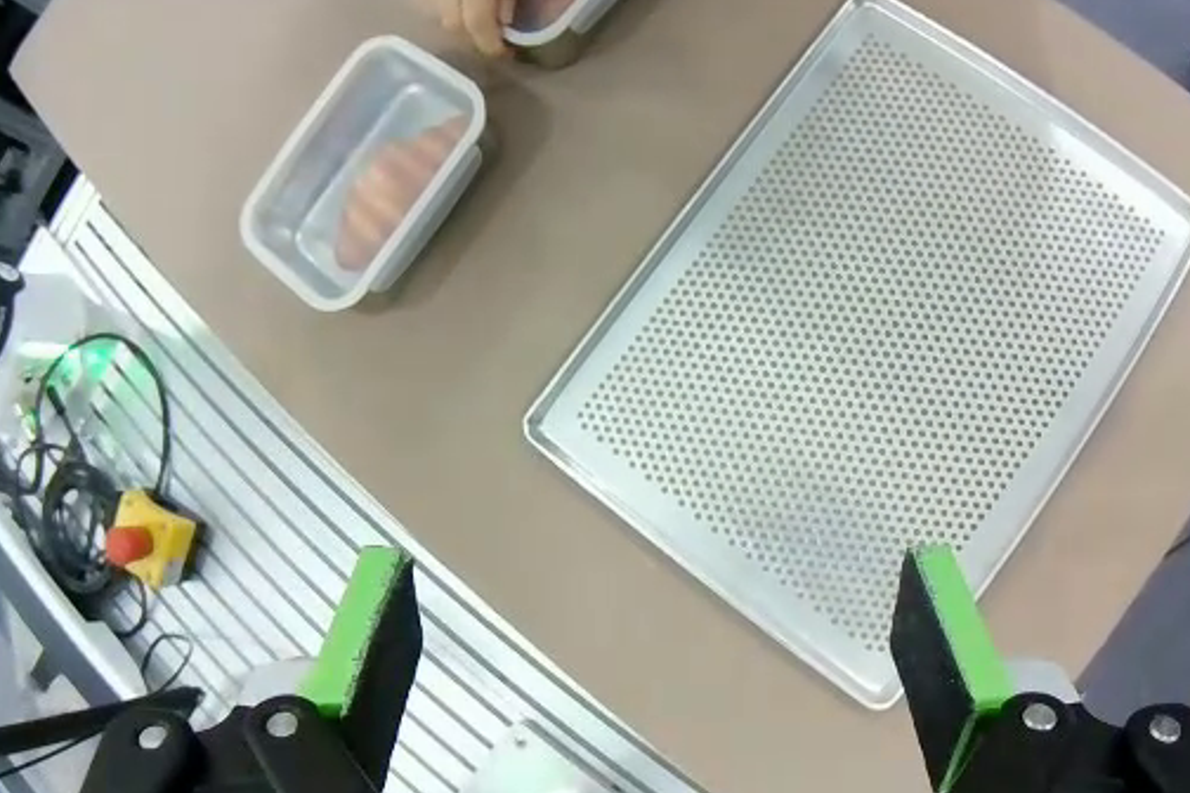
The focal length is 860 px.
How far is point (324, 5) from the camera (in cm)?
68.1
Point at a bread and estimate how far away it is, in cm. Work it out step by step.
Pixel: (400, 171)
Edges: (337, 260), (427, 130)
Apparent span = √((427 − 337)² + (260 − 130)²) = 158 px
Real span ≈ 11.9 cm
Depth = focal length × real span ÷ apparent span = 860 × 11.9 ÷ 158 = 64.8 cm
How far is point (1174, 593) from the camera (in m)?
1.246
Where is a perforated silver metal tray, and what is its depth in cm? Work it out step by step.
Pixel: (860, 359)
Edges: (694, 198), (1058, 476)
Apparent span = √((1058 − 694)² + (476 − 198)²) = 458 px
Real span ≈ 30.7 cm
Depth = focal length × real span ÷ apparent span = 860 × 30.7 ÷ 458 = 57.6 cm
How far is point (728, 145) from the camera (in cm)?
59.0
